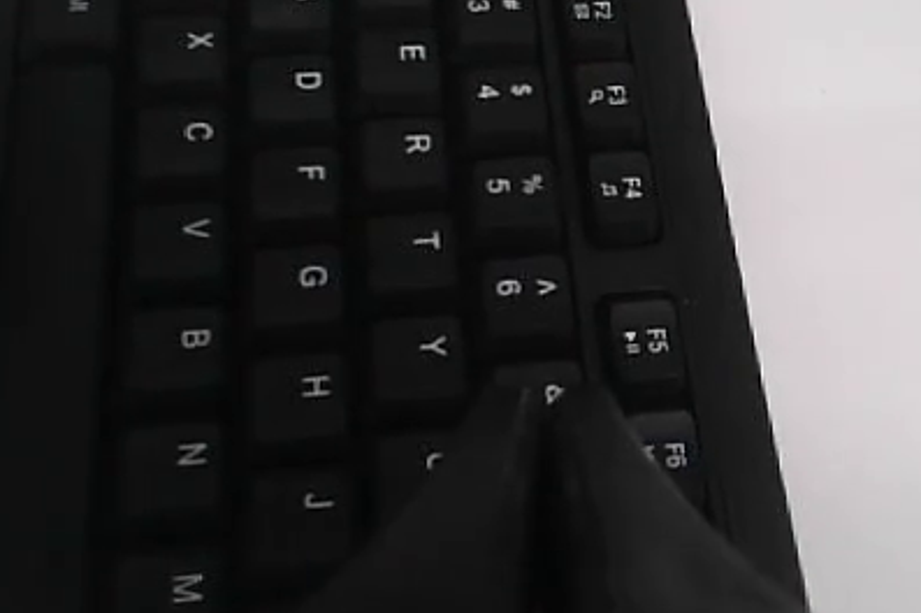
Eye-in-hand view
**Question:** Any idea how wide the key seen at (625,196) is? I need it in millimetres.
**Answer:** roughly 12 mm

**Question:** If you measured straight from the key seen at (625,196) to the keyboard seen at (305,138) with a ruler, what would you get? I need it in millimetres.
**Answer:** roughly 58 mm

**Question:** What's the distance to the keyboard from the camera position? I need it in millimetres.
**Answer:** roughly 203 mm

